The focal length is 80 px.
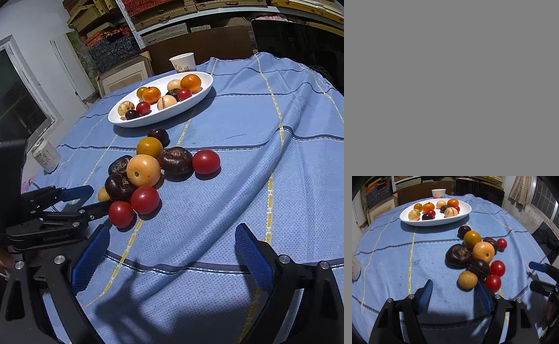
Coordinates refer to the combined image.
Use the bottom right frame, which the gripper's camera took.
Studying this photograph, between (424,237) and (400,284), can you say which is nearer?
(400,284)

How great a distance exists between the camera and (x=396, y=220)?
0.236m

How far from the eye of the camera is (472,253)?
139 millimetres

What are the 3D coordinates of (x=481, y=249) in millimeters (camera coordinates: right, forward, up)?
(46, 128, 19)

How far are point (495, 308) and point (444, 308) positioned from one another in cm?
7.5

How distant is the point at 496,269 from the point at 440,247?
0.119 meters

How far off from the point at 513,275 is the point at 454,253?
0.141 meters

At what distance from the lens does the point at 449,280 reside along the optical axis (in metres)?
0.129

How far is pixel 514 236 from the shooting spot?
191 mm

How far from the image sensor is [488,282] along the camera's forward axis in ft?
0.358

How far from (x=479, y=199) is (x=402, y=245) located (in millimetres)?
620

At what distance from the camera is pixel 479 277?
0.363 ft

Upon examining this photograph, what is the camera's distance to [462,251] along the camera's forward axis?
0.136m

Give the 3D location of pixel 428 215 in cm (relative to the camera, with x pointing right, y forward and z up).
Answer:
(-7.0, 18.0, 12.0)

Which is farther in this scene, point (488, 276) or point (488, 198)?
point (488, 198)

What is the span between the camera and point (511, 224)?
0.268 m

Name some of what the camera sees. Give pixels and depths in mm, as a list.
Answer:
- blue checked tablecloth (390, 256): 143 mm
- small tan fruit (467, 279): 108 mm
- white oval plate (455, 220): 192 mm
- paper cup (438, 193): 276 mm
- dark plum (464, 230): 167 mm
- pale orange fruit (483, 251): 128 mm

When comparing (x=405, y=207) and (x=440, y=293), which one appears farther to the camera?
(x=405, y=207)
